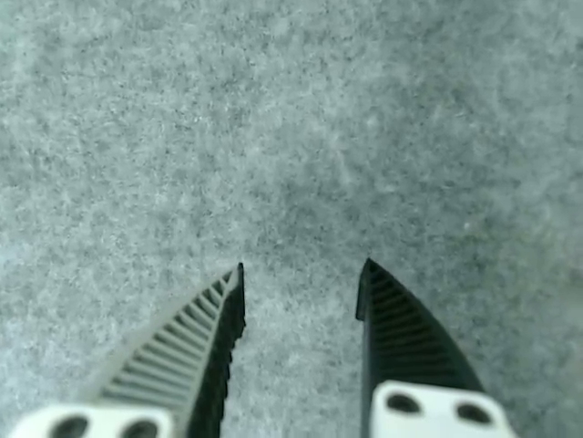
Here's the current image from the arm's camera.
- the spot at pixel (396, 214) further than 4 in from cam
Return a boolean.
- True
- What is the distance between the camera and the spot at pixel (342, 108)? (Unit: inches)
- Approx. 5.5 in.
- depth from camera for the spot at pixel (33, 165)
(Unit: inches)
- Approx. 5.8 in.
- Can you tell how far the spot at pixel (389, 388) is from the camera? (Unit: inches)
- Approx. 3.1 in.
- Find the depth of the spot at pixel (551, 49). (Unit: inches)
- Approx. 5.3 in.
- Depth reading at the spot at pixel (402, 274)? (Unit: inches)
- Approx. 5.7 in.
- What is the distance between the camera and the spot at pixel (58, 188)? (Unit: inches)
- Approx. 5.8 in.
